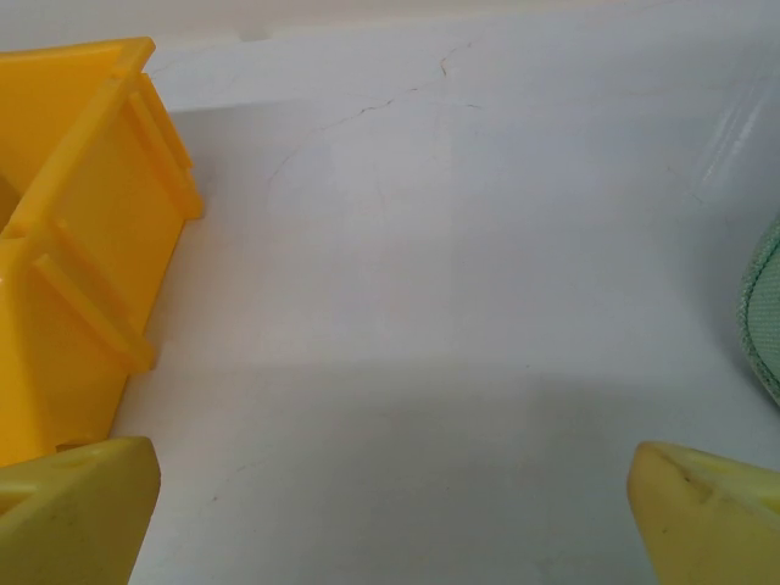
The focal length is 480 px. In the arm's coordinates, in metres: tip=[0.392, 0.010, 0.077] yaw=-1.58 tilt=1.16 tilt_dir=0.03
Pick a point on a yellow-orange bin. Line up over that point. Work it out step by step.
Yellow-orange bin: at (85, 244)
Spot straight below the gripper: (413, 541)
Error right in the image ≈ -0.103 m
Error up in the image ≈ 0.077 m
Image right, in the arm's axes = (cos(yaw), sin(yaw)) = (cos(-1.58), sin(-1.58)) = (-0.009, -1.000)
Image up, in the arm's axes = (-sin(yaw), cos(yaw)) = (1.000, -0.009)
Move = error right * image right + error up * image up = -0.103 * (-0.009, -1.000) + 0.077 * (1.000, -0.009) = (0.078, 0.102) m
Goal = tip + move = (0.392, 0.010) + (0.078, 0.102) = (0.470, 0.112) m
Length of the move = sqrt(0.078^2 + 0.102^2) = 0.128 m
Lined up already (within 0.02 m)? 0.128 >= 0.02, so no
